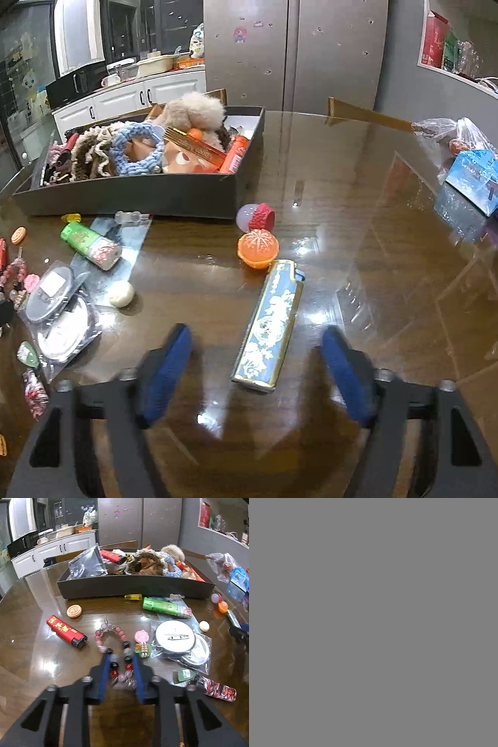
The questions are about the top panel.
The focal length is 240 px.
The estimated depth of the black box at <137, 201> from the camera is eighteen centimetres.
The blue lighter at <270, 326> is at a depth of twelve centimetres.
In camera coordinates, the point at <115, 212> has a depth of nineteen centimetres.
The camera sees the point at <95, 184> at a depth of seventeen centimetres.
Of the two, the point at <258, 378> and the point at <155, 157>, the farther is the point at <155, 157>.
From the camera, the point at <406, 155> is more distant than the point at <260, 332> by twenty centimetres.
